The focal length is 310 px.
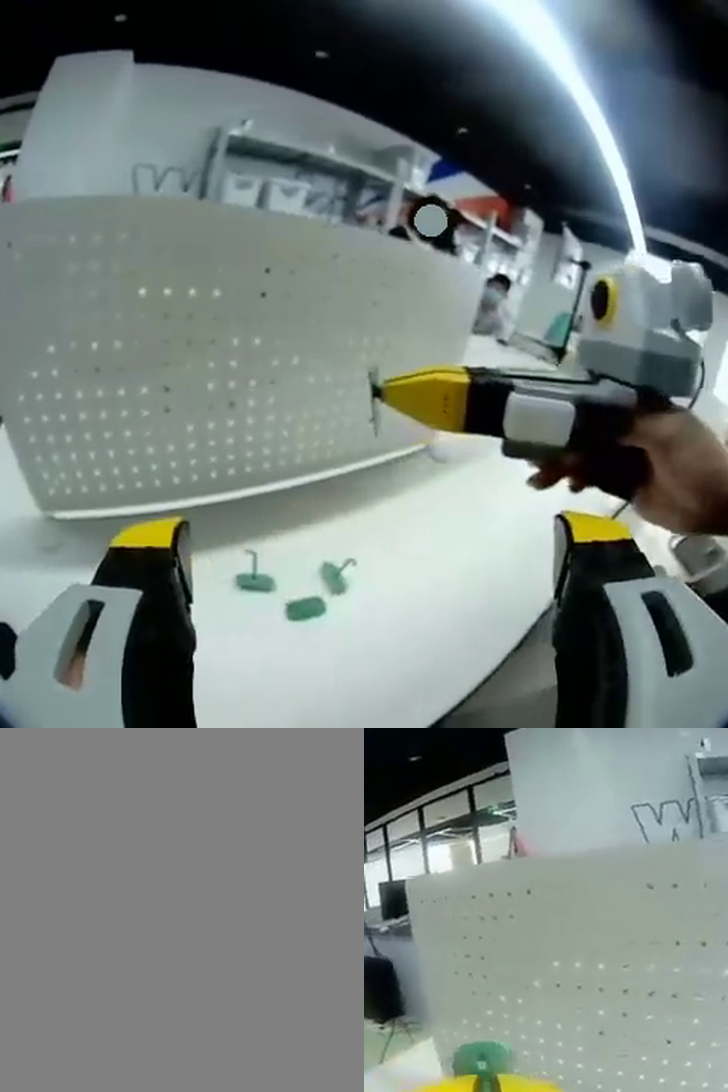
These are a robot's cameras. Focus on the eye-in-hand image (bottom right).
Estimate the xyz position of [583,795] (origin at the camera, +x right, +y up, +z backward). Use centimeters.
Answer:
(37.4, 103.2, -265.3)

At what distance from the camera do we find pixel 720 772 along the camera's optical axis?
1.96 m

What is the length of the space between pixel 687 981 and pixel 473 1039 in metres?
0.31

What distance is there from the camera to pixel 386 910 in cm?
266.9

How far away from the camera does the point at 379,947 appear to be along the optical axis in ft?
8.30

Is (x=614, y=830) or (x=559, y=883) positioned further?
(x=614, y=830)

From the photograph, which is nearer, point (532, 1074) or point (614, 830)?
point (532, 1074)

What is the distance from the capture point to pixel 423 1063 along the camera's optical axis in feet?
1.77

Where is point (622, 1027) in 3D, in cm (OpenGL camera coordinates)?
(8.6, -12.1, -30.4)

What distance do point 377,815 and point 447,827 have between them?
5.591 feet

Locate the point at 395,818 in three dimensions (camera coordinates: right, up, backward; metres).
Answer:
(-2.674, 1.736, -4.964)

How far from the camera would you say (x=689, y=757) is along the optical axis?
5.810ft

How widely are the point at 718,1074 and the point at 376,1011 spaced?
272.3 centimetres

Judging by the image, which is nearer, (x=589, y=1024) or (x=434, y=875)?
(x=589, y=1024)

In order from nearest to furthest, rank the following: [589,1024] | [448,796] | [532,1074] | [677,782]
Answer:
[589,1024] < [532,1074] < [677,782] < [448,796]

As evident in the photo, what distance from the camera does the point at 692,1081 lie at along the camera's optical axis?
27.0 cm

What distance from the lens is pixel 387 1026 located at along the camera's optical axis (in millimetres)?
2324

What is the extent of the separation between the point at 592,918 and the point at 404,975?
253.7cm

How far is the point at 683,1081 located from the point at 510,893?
29.0 centimetres

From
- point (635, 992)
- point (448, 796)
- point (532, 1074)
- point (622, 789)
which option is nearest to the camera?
point (635, 992)

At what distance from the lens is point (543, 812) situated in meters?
2.85

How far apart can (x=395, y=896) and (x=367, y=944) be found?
0.64 m

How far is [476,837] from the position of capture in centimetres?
419.4
